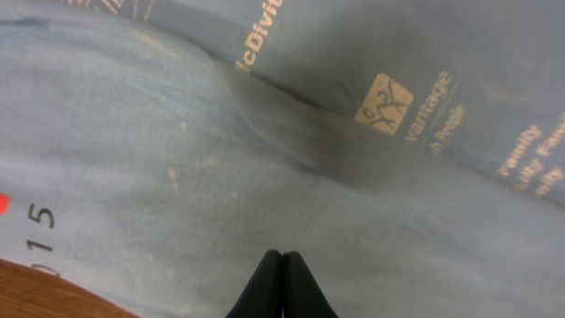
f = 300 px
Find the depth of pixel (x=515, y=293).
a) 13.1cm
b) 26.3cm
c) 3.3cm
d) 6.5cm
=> a
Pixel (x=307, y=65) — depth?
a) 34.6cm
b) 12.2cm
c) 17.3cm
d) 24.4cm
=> b
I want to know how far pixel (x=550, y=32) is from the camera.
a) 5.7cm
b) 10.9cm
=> b
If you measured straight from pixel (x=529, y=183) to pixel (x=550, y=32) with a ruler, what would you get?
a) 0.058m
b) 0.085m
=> a
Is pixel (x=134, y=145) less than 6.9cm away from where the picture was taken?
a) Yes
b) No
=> b
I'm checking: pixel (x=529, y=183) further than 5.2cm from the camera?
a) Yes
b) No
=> a
